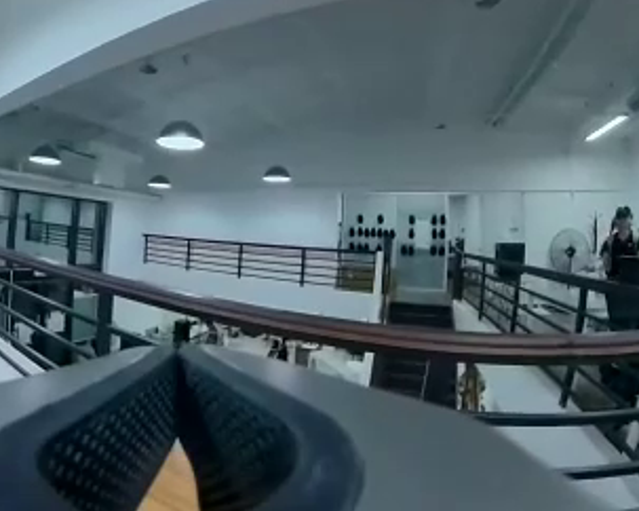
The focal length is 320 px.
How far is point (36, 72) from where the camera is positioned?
1168 millimetres

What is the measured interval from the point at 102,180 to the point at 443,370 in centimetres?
556.0

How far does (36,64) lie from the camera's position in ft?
3.852

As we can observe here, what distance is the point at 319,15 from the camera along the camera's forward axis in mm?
2643

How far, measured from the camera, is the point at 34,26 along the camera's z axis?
1.194m

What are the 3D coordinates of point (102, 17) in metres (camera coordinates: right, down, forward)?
(-1.005, -1.199, 1.047)

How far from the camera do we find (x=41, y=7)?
1.185 m

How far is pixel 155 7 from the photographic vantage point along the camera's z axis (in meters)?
0.975

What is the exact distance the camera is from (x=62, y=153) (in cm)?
365.6

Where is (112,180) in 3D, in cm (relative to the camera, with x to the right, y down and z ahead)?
(-357.5, -124.8, 467.9)

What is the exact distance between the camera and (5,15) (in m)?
1.311

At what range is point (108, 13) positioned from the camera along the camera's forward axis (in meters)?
1.038

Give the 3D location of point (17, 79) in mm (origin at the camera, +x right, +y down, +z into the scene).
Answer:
(-1906, -1133, 1223)
